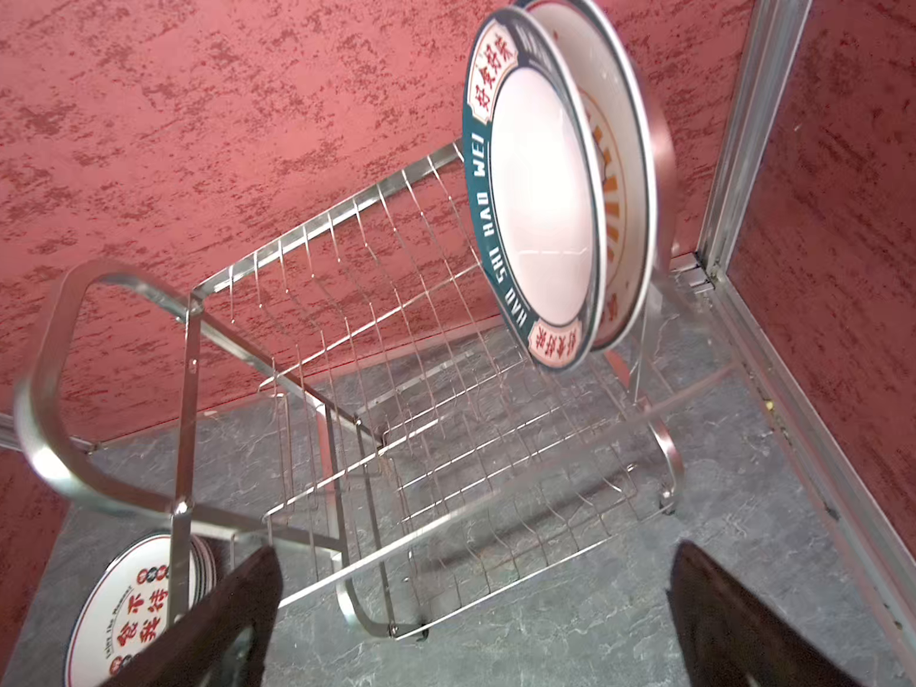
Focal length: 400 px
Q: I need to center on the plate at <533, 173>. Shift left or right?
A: right
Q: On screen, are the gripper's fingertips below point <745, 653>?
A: no
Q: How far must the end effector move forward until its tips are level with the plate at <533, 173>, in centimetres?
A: 20.4
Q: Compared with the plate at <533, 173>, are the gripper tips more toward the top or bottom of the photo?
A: bottom
